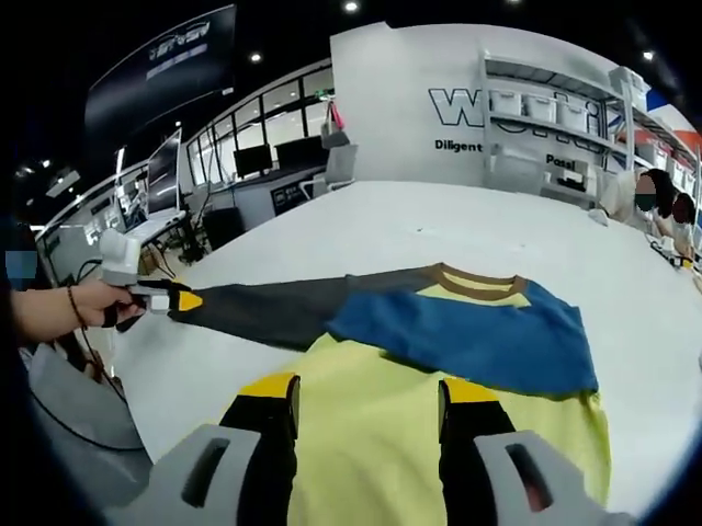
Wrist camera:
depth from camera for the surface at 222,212 2154 mm
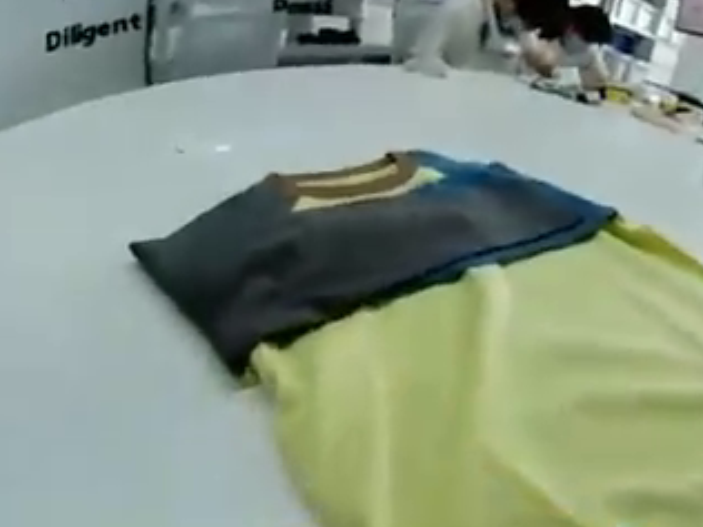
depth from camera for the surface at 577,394 188 mm
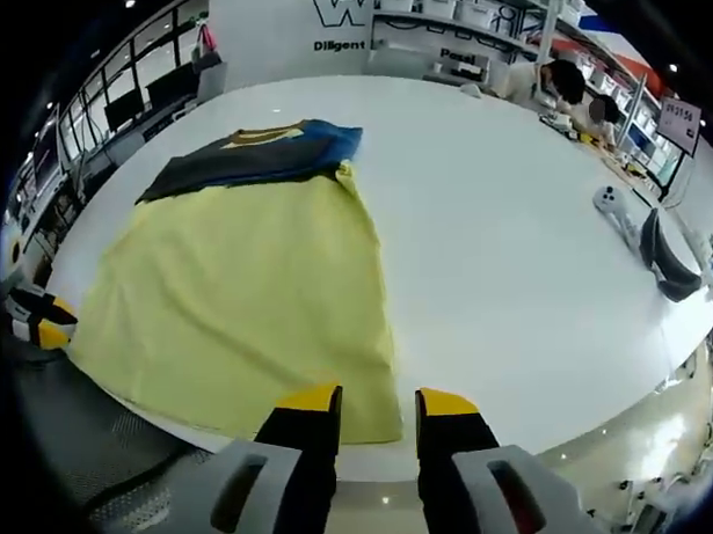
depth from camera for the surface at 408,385 125 mm
